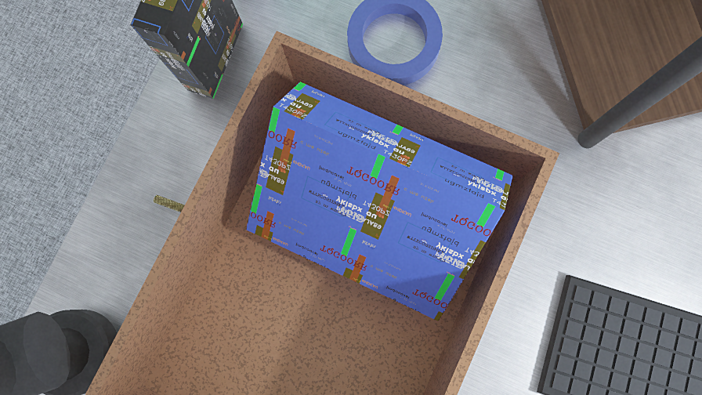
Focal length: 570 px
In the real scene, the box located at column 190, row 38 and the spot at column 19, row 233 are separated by 103.0 cm, point to point.
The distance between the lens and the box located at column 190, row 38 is 57.5 cm.
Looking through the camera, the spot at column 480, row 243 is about 51.8 cm away.
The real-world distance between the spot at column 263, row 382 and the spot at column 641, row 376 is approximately 40.0 cm.
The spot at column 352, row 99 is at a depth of 63.2 cm.
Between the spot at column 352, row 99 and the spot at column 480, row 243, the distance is 22.1 cm.
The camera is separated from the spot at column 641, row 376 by 59.8 cm.
